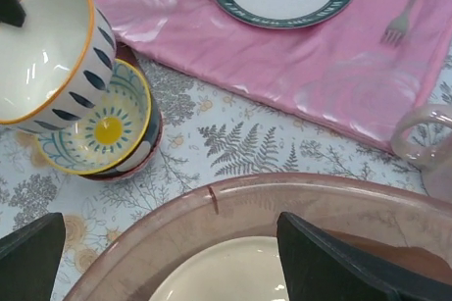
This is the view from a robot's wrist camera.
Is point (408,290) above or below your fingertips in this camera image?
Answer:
Below
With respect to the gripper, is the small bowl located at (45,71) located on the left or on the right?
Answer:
Left
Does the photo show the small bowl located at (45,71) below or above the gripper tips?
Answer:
Above
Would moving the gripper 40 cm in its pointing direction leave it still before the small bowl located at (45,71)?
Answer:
Nope
